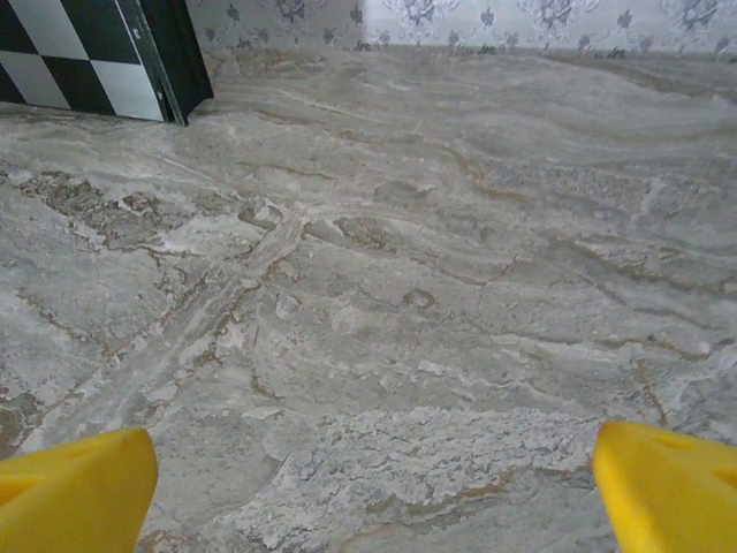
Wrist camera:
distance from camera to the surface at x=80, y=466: 74 mm
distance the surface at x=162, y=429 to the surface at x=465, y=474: 117 mm
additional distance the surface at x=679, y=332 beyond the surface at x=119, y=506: 115 mm
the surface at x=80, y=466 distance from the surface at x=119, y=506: 14 mm
